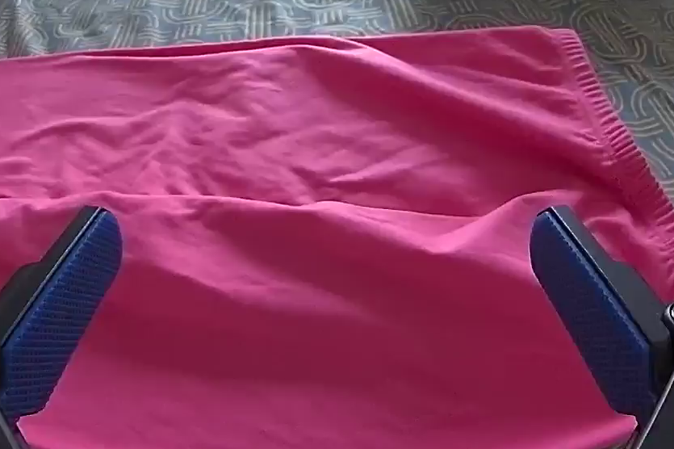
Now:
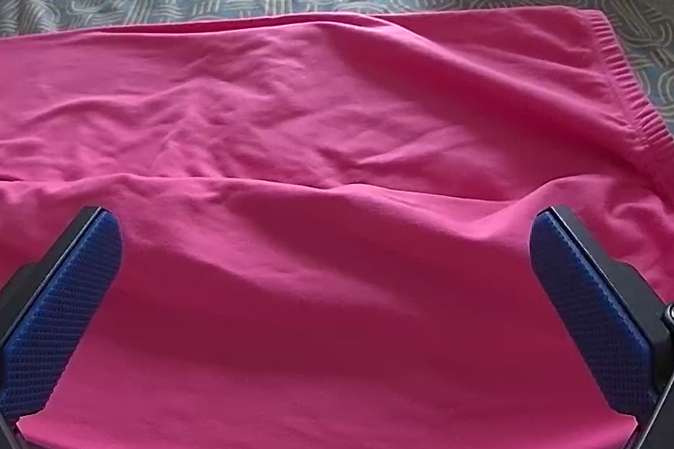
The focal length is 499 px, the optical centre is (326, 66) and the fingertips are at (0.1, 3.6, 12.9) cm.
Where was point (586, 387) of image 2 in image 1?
[575, 390]
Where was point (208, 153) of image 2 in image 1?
[187, 172]
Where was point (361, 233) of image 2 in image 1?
[333, 248]
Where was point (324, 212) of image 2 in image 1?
[298, 228]
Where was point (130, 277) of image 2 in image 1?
[117, 287]
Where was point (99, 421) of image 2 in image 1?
[86, 425]
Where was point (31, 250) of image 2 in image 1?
[23, 260]
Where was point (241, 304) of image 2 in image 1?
[220, 315]
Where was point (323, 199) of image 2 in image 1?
[296, 216]
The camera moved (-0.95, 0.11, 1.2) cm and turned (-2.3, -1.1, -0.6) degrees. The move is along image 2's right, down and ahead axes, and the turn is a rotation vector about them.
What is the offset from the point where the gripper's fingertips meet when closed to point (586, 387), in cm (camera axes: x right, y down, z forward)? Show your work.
Same point in image 1: (575, 390)
Lens distortion: too large to triangulate
Depth ~ 15.8 cm
Right of the camera ~ 11.0 cm
Down from the camera ~ 13.7 cm
Offset = (right, down, depth) - fingertips = (11.0, 13.7, 15.8) - (0.1, 3.6, 12.9) = (10.9, 10.1, 2.9) cm
Is that point where the fingertips would close? no
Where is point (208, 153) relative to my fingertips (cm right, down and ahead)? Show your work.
Same point in image 1: (187, 172)
Lens distortion: small
Without the rotation = (187, 172) rotated by (2.3, 1.1, 0.6) degrees = (197, 149)
Disparity in x = 197 - 208 = -11 px
Pixels from centre = 197 - 326 = -129 px
Depth = (focal length * move right - pixels from centre * move ahead) / disparity = (499 * (-0.95) - (-129) * 1.2) / (-11) = (-474.05 - (-154.8)) / (-11) = -319.25 / (-11) = 29.0 cm
Right of the camera ~ -7.1 cm
Down from the camera ~ 5.3 cm
Offset = (right, down, depth) - fingertips = (-7.1, 5.3, 29.0) - (0.1, 3.6, 12.9) = (-7.2, 1.7, 16.1) cm
Is that point where the fingertips would close? no
